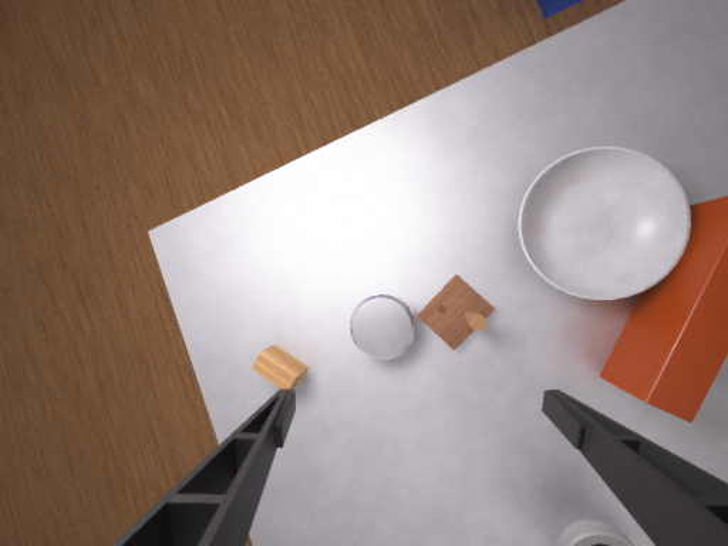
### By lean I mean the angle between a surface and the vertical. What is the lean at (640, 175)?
36 deg

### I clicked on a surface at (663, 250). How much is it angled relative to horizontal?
56 deg

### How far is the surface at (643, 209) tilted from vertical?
50 deg

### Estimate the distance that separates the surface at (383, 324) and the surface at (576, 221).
275 mm

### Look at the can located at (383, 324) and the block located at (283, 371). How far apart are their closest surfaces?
86 mm

